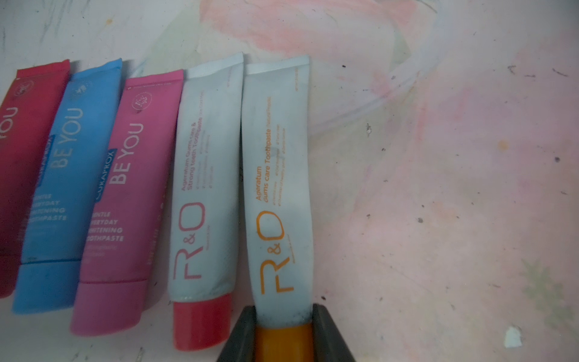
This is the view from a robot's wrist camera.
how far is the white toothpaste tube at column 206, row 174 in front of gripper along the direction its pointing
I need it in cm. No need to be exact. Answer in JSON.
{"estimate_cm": 4}
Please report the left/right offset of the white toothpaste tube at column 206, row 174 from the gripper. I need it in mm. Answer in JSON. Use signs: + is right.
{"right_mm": -42}
